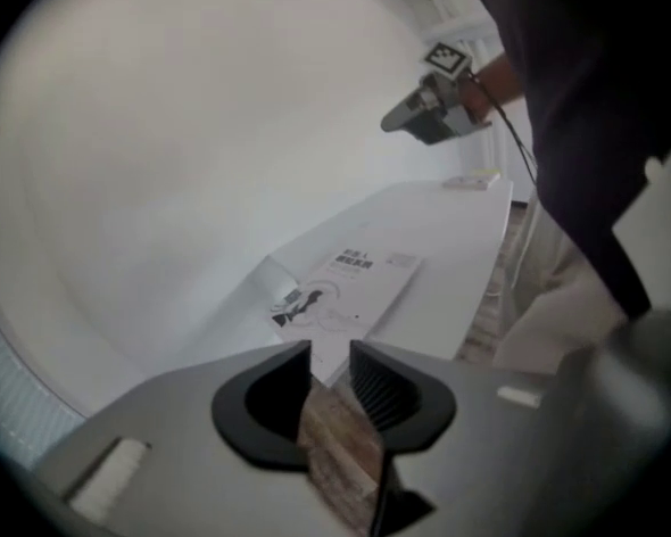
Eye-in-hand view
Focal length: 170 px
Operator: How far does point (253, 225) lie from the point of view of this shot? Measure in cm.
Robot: The depth is 54.7 centimeters.
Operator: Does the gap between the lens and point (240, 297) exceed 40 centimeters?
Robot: yes
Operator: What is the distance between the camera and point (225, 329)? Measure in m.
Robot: The depth is 0.560 meters.
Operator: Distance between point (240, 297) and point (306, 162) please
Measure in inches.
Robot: About 22.5 inches apart.
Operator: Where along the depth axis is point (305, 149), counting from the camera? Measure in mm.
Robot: I'd estimate 576 millimeters.
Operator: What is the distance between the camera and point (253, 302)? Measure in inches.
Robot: That's 24.2 inches.
